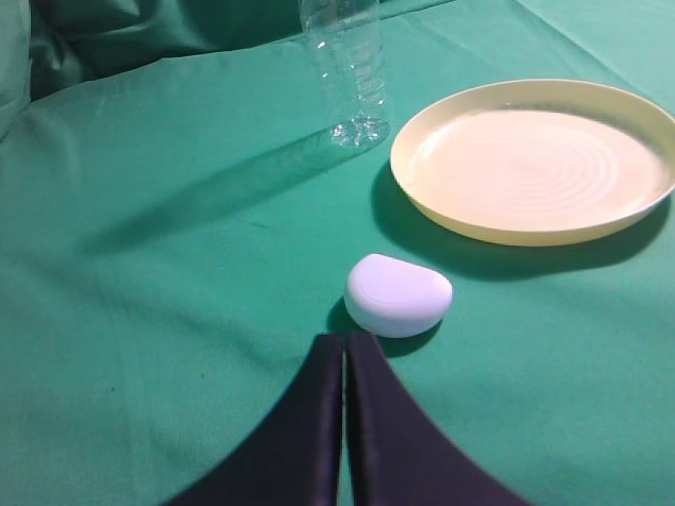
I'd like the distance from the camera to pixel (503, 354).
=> 26.9 centimetres
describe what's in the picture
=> a small white rounded object sits on a green cloth near a shallow cream plate and a clear plastic bottle, with dark gripper fingers poking in from the bottom.
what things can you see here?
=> a clear bottle, a cream plate, a small white rounded object, green cloth and dark gripper fingers
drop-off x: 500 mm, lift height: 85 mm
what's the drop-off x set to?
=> the drop-off x is 500 mm.
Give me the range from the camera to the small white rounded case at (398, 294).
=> 27.5 centimetres
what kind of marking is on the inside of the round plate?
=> faint concentric rings
